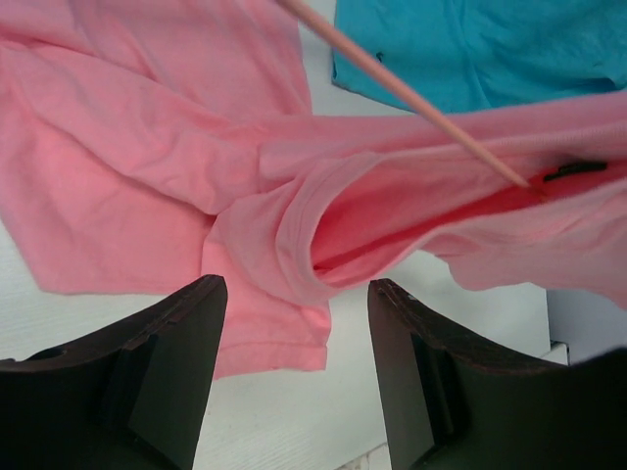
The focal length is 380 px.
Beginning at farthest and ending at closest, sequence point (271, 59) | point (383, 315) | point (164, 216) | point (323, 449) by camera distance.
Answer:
point (323, 449) → point (271, 59) → point (164, 216) → point (383, 315)

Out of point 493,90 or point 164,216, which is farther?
point 493,90

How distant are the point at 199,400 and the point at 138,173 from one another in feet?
0.692

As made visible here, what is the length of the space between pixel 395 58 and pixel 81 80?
0.331 meters

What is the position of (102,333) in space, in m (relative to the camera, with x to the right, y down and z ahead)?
(-0.048, 0.021, 0.087)

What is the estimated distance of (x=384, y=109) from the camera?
1.435ft

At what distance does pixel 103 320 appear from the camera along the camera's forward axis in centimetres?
28.3

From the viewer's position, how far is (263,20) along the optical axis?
0.353 metres

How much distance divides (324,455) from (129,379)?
0.375m

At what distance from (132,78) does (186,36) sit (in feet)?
0.206

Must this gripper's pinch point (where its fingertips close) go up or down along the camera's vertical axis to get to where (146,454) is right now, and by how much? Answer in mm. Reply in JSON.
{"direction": "down", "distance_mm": 29}

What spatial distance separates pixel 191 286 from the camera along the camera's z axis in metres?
0.126

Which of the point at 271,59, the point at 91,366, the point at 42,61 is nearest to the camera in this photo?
the point at 91,366

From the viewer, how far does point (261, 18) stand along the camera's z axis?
0.352 meters

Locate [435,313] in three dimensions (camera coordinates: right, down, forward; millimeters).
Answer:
(34, 19, 102)

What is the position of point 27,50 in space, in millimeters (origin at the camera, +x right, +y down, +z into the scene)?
(-182, -123, 245)

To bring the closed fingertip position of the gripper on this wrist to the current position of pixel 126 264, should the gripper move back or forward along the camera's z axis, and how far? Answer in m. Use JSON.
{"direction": "forward", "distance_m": 0.143}

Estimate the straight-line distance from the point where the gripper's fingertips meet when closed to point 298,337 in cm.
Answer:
23.7

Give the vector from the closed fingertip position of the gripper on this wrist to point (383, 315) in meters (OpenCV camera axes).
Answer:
(0.029, 0.007, -0.028)

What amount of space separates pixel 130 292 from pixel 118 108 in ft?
0.455

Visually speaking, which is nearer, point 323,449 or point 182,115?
point 182,115

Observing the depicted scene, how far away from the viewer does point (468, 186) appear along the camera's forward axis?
16.8 centimetres

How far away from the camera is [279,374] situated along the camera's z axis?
363mm

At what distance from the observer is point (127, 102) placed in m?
0.288

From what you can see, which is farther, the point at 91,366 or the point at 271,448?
the point at 271,448

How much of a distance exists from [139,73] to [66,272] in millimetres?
161

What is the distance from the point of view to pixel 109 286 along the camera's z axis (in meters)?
0.285
